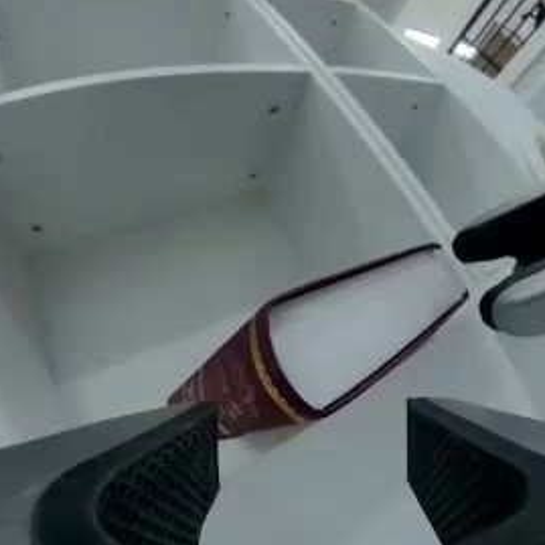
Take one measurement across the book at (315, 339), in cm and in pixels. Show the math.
Real span: about 4.9 cm
Opposite edges: (284, 294), (356, 397)
Apparent span = sqrt((356 - 284)^2 + (397 - 294)^2) = 126 px
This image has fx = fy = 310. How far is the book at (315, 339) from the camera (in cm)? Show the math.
Distance = focal length * real span / apparent span = 310 * 4.9 / 126 = 12.1 cm
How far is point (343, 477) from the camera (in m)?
0.365
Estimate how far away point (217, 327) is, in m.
0.395
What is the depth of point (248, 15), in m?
0.413
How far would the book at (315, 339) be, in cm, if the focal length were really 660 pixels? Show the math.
Distance = focal length * real span / apparent span = 660 * 4.9 / 126 = 25.7 cm
